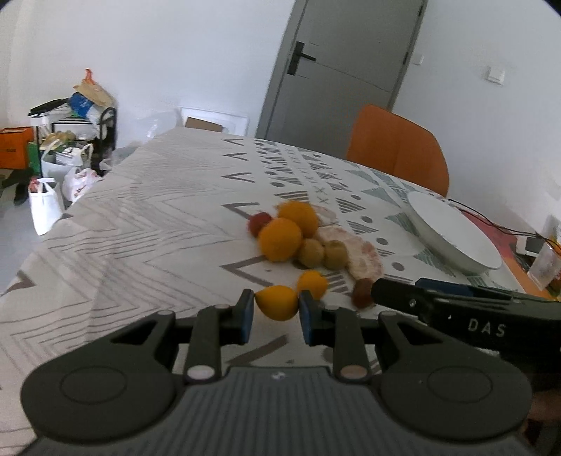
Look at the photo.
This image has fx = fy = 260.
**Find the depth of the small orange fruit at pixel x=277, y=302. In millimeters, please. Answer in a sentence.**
The camera is separated from the small orange fruit at pixel x=277, y=302 by 136 millimetres.

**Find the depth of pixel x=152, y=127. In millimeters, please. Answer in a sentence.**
The camera is separated from pixel x=152, y=127 by 1374 millimetres.

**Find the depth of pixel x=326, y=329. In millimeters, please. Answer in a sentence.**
The camera is separated from pixel x=326, y=329 by 98 millimetres.

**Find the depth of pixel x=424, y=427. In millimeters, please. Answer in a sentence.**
The camera is separated from pixel x=424, y=427 by 36 millimetres.

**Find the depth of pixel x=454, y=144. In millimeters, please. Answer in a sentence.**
The camera is separated from pixel x=454, y=144 by 1083 millimetres.

